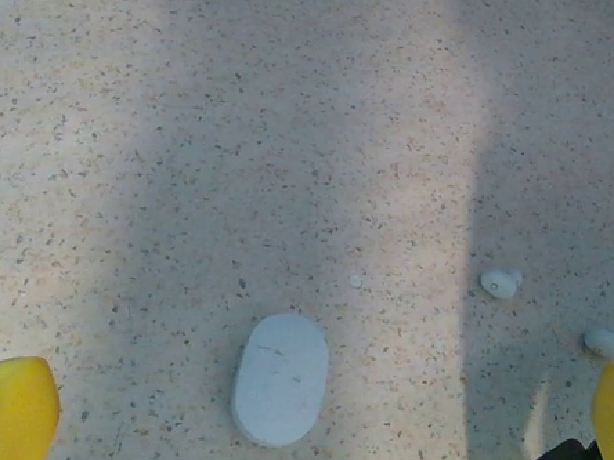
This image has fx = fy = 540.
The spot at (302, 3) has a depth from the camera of 39cm.
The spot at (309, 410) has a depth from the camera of 25cm.
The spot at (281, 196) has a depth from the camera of 32cm.
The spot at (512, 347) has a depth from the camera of 31cm.
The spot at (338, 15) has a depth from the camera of 40cm.
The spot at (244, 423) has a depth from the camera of 24cm.
